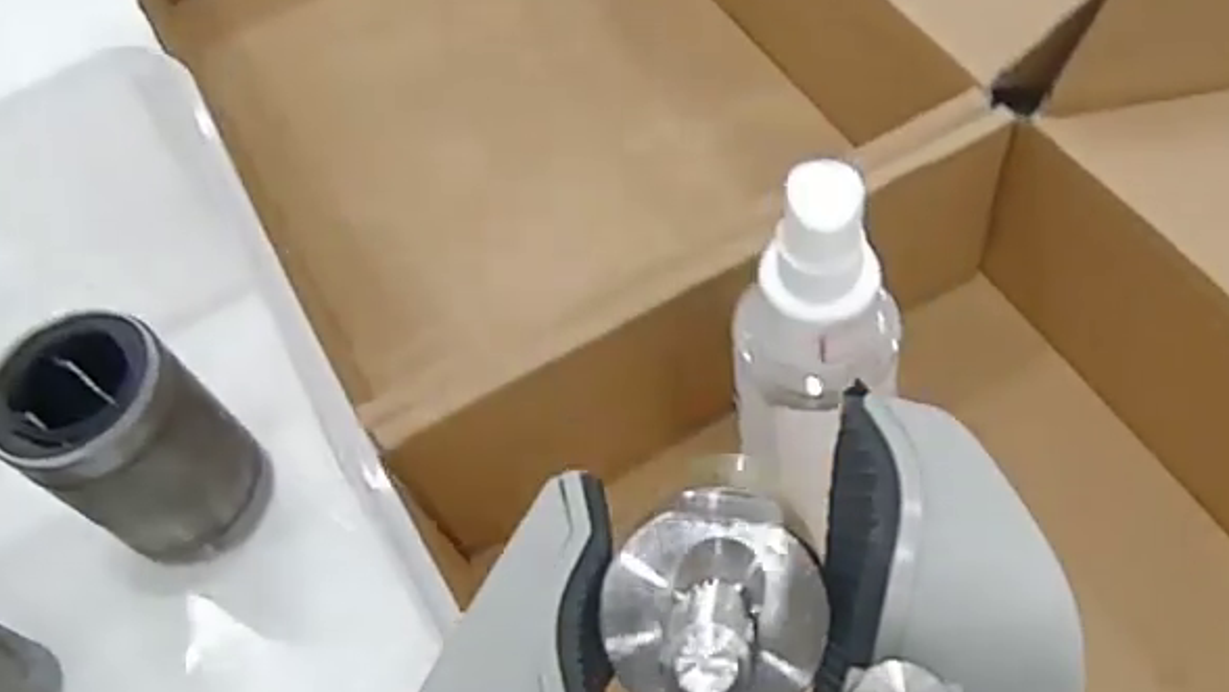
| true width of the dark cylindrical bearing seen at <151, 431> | 5 cm |
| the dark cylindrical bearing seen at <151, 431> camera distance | 27 cm |
